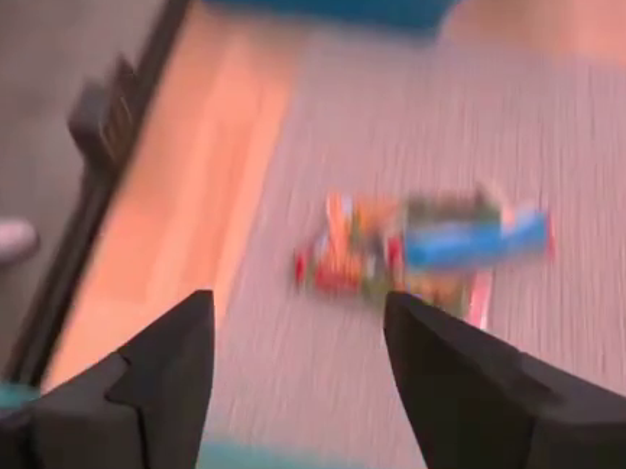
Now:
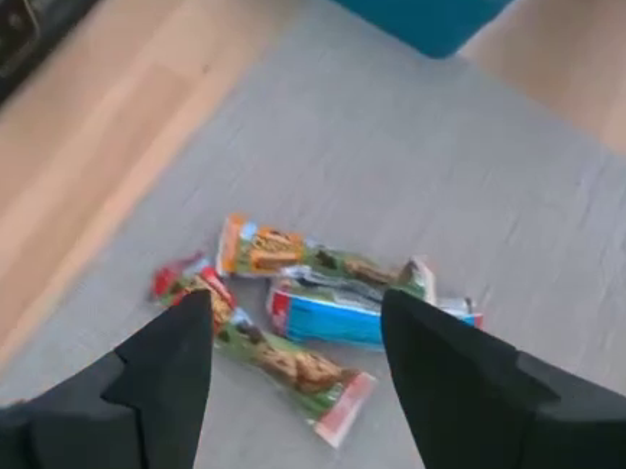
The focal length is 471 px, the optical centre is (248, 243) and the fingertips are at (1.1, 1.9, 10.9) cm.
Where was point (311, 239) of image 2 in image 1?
[395, 194]
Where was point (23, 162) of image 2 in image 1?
[155, 219]
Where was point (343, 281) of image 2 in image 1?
[435, 215]
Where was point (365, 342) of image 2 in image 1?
[471, 254]
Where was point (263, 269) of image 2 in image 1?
[371, 226]
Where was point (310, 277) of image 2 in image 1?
[408, 220]
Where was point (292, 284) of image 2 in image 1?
[398, 229]
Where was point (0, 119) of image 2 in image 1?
[123, 196]
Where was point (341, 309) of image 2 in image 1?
[445, 237]
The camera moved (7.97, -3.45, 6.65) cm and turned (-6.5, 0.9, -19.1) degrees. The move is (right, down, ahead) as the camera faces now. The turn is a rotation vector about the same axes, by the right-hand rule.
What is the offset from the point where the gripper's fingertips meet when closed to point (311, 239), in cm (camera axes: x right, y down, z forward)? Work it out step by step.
In image 1: (395, 194)
Lens distortion: small
With the camera's turn undone = (395, 194) rotated by (6.5, -0.9, 19.1) degrees = (406, 191)
Disparity in x = 406 - 311 = 95 px
Pixels from centre = 406 - 248 = 158 px
Depth = (focal length * move right - pixels from centre * move ahead) / disparity = (471 * 7.97 - 158 * 6.65) / 95 = (3753.87 - 1050.7) / 95 = 2703.17 / 95 = 28.5 cm
Right of the camera = (x - centre x) * depth / focal length = (311 - 248) * 28.5 / 471 = 3.8 cm
Down from the camera = (y - centre y) * depth / focal length = (239 - 243) * 28.5 / 471 = -0.2 cm
Offset = (right, down, depth) - fingertips = (3.8, -0.2, 28.5) - (1.1, 1.9, 10.9) = (2.7, -2.1, 17.6) cm
Between the fingers? no
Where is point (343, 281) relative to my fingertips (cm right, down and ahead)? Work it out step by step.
In image 1: (435, 215)
Lens distortion: small
With the camera's turn undone = (435, 215) rotated by (6.5, -0.9, 19.1) degrees = (435, 224)
Disparity in x = 435 - 343 = 92 px
Pixels from centre = 435 - 248 = 187 px
Depth = (focal length * move right - pixels from centre * move ahead) / disparity = (471 * 7.97 - 187 * 6.65) / 92 = (3753.87 - 1243.55) / 92 = 2510.32 / 92 = 27.3 cm
Right of the camera = (x - centre x) * depth / focal length = (343 - 248) * 27.3 / 471 = 5.5 cm
Down from the camera = (y - centre y) * depth / focal length = (281 - 243) * 27.3 / 471 = 2.2 cm
Offset = (right, down, depth) - fingertips = (5.5, 2.2, 27.3) - (1.1, 1.9, 10.9) = (4.4, 0.3, 16.4) cm
Between the fingers? no
